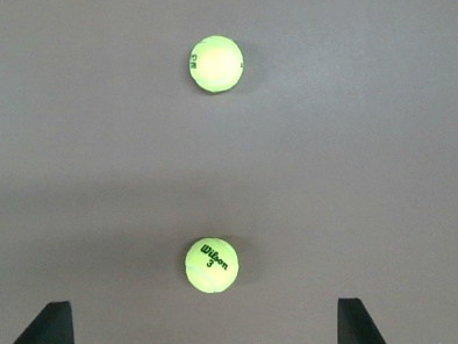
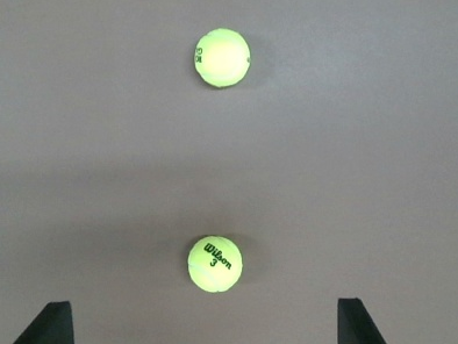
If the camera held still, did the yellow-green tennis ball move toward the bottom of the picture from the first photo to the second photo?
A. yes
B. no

B

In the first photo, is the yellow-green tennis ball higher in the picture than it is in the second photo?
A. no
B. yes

A

